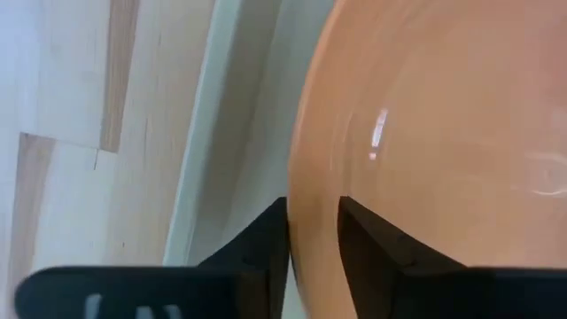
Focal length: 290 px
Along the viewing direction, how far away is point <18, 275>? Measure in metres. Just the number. 0.123
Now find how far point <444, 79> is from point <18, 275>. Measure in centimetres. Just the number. 19.6
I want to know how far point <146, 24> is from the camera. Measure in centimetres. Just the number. 10.4
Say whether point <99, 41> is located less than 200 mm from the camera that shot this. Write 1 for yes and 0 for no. 1
